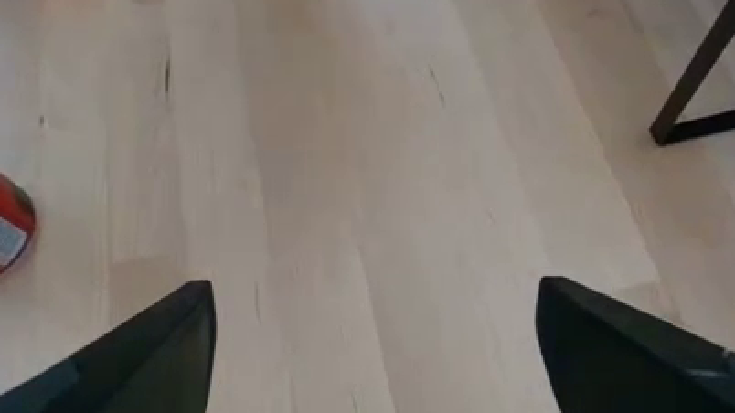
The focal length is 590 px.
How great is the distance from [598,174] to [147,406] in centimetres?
29.8

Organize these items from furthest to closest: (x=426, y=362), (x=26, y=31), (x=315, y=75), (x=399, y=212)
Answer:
(x=26, y=31) > (x=315, y=75) > (x=399, y=212) > (x=426, y=362)

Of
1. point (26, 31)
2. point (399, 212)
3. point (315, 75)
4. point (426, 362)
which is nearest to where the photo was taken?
point (426, 362)

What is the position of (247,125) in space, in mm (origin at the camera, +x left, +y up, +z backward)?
(73, 49, -358)

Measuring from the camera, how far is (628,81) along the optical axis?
0.348 meters

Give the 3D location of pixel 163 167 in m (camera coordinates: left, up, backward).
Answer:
(0.123, 0.024, -0.351)

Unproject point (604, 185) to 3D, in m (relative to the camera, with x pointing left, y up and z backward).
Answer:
(-0.123, 0.011, -0.322)

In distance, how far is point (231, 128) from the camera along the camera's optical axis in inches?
14.09

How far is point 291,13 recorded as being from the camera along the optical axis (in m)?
0.393

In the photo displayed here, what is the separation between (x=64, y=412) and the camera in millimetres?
59

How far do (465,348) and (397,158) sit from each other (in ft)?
0.364

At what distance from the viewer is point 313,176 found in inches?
13.36

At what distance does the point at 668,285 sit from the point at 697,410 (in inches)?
9.86

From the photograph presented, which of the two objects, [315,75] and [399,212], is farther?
[315,75]

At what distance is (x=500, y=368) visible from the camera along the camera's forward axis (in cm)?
28.7

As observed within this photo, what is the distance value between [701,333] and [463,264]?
112mm

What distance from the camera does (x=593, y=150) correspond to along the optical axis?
0.331m

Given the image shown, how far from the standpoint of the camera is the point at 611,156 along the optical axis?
32.9 cm

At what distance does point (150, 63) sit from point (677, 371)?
1.241 feet

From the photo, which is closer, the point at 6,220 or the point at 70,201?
the point at 6,220

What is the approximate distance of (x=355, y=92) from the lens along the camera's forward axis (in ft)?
1.184

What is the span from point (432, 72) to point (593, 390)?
0.956 feet

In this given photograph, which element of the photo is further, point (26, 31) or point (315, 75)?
point (26, 31)
